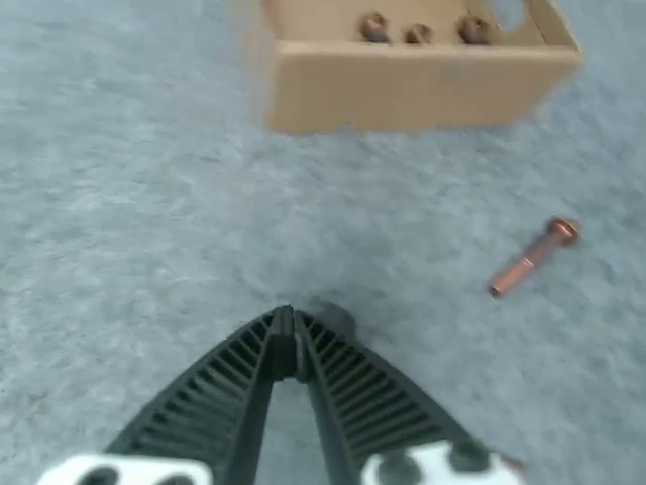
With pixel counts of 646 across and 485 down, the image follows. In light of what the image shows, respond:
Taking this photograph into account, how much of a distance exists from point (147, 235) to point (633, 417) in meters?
0.290

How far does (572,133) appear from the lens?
0.347 m

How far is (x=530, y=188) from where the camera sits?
1.032 feet

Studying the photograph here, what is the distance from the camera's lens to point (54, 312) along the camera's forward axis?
0.220 m

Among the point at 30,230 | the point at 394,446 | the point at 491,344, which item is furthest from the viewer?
the point at 491,344

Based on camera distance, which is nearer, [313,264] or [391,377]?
[391,377]

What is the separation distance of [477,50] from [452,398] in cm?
19.7

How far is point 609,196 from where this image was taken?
1.070ft

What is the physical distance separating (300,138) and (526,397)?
202 millimetres

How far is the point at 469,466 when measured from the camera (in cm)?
7.2

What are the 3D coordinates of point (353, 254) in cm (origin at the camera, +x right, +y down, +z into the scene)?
(1.9, 0.7, 26.5)

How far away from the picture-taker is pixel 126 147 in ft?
0.869

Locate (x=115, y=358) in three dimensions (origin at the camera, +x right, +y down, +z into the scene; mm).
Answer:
(-98, 55, 217)

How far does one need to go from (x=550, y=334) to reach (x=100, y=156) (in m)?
0.281

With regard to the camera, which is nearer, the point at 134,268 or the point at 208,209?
the point at 134,268

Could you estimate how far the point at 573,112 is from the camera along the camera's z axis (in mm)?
357

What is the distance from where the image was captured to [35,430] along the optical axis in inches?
7.83

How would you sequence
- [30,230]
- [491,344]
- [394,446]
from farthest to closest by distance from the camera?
[491,344] > [30,230] > [394,446]

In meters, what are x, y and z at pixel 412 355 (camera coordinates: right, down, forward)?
(0.049, 0.061, 0.248)

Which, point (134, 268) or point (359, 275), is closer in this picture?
point (134, 268)

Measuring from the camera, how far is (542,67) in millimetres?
279

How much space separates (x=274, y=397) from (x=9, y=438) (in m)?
0.115

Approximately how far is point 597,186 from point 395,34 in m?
0.186
